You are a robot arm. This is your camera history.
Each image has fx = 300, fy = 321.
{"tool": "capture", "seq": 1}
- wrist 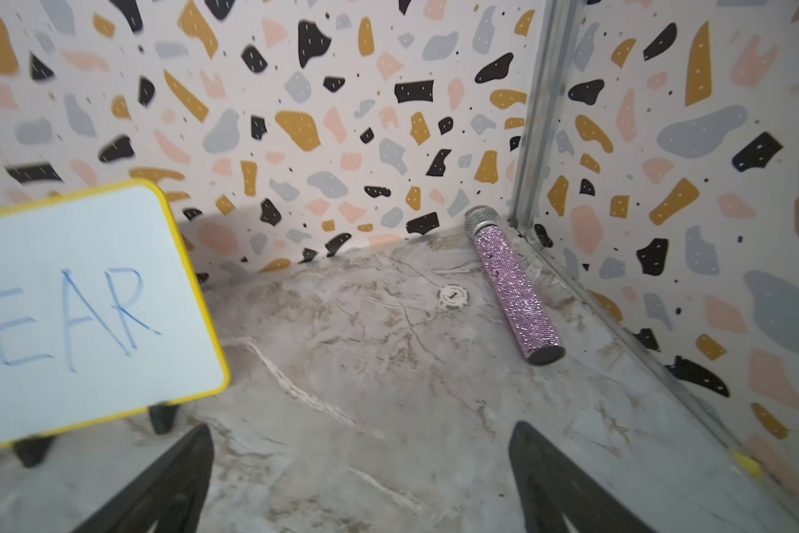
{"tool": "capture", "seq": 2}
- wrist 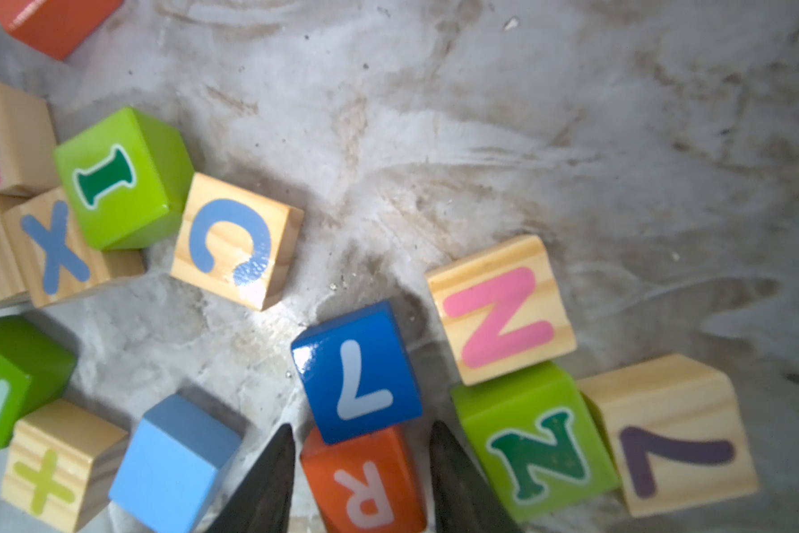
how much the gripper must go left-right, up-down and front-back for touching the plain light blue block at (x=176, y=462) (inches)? 2.3 inches left, 0.1 inches down, 0.2 inches back.
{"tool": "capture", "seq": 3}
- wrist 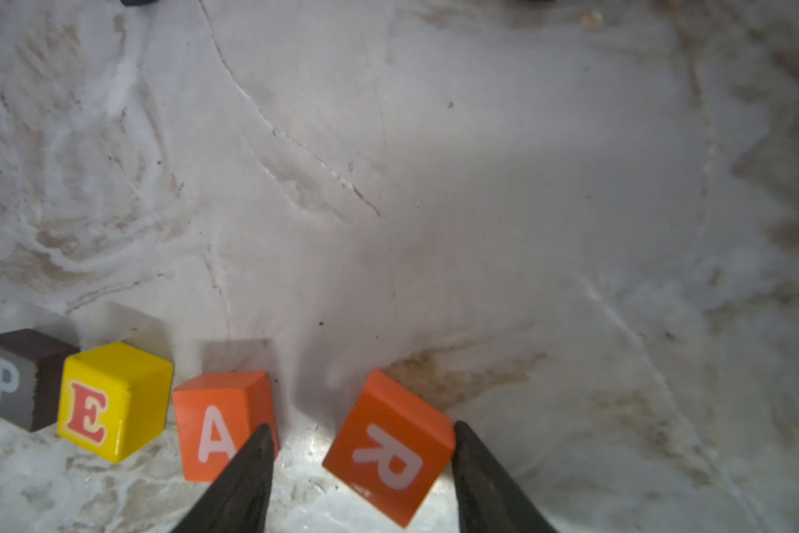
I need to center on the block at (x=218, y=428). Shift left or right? Left.
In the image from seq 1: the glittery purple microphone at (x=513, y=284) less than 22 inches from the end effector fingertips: Yes.
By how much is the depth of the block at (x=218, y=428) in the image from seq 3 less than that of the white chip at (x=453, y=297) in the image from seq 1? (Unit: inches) 11.5 inches.
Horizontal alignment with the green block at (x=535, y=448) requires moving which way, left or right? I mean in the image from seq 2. Right.
